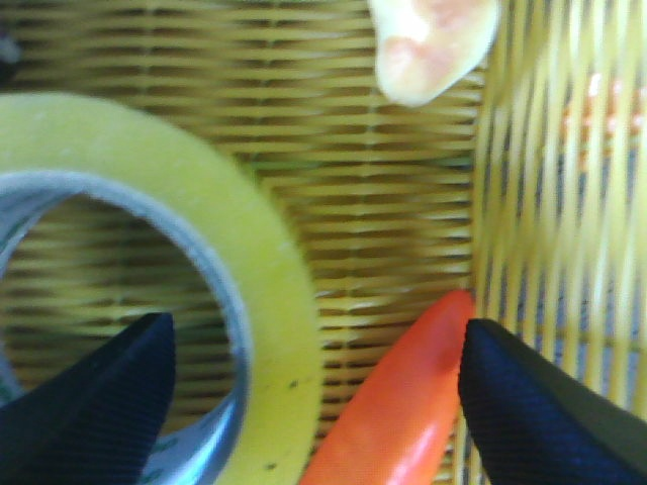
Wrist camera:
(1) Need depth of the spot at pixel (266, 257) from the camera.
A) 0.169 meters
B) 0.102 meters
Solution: B
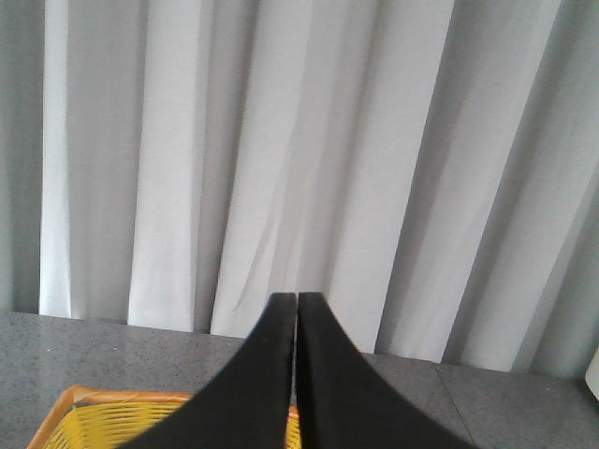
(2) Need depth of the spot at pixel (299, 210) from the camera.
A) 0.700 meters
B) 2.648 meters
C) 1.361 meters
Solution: A
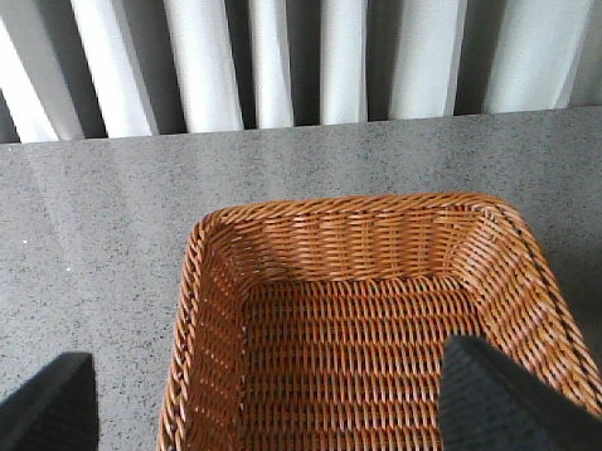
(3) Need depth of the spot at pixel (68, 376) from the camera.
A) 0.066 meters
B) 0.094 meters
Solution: B
